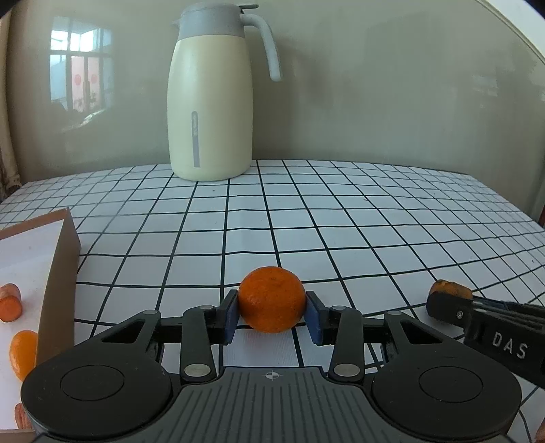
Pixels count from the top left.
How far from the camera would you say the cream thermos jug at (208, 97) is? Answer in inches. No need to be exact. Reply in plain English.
From the lens, the cream thermos jug at (208, 97) is about 12 inches away.
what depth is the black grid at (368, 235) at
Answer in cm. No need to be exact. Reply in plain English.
The z-distance from the camera to the black grid at (368, 235) is 26 centimetres.
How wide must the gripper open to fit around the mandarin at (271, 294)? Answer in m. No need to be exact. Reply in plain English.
Edge to edge, the mandarin at (271, 294) spans 0.04 metres.
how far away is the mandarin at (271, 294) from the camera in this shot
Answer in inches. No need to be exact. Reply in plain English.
The estimated depth of the mandarin at (271, 294) from the camera is 5 inches.
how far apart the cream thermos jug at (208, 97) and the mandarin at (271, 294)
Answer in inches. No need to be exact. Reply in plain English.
Going straight from the cream thermos jug at (208, 97) to the mandarin at (271, 294) covers 11 inches.
